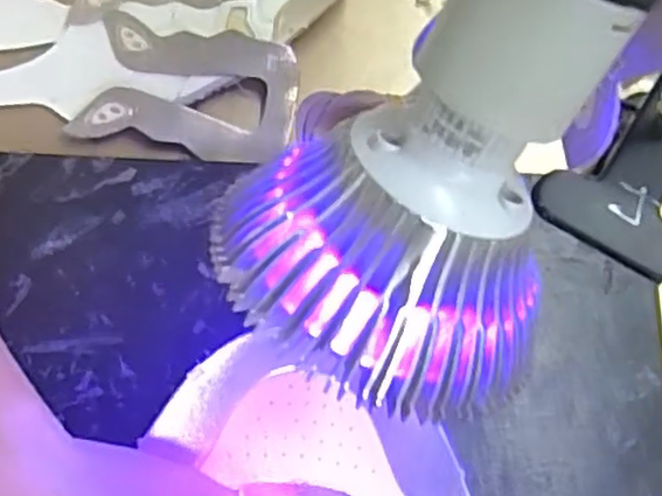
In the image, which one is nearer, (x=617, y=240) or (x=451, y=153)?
(x=451, y=153)

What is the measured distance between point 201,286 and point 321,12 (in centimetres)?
15.9

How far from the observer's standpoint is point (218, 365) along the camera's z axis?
321mm

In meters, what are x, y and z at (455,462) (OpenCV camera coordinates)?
(0.048, 0.083, 0.311)

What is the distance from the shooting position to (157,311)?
343mm

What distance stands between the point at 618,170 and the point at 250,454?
21.1 centimetres

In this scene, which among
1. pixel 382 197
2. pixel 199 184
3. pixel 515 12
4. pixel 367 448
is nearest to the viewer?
pixel 515 12

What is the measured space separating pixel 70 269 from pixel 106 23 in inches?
5.40

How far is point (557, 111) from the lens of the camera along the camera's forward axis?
0.166 m

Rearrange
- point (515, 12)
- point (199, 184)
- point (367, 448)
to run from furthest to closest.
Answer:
point (199, 184) → point (367, 448) → point (515, 12)

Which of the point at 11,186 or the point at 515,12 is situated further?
the point at 11,186

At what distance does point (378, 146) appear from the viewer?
17.9 cm

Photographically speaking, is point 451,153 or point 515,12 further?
point 451,153

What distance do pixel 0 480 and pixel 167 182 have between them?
0.153 m

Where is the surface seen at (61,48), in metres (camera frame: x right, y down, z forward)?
(-0.141, -0.104, 0.399)

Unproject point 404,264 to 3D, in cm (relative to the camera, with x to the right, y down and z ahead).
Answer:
(1.6, 0.4, 17.8)

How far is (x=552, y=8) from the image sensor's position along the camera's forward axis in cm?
15.0

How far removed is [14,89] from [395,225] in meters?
0.284

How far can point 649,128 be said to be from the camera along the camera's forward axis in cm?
37.3

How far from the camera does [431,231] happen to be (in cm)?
17.4

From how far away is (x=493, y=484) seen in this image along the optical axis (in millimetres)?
333

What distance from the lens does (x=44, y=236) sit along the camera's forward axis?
347mm

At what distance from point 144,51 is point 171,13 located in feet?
0.091
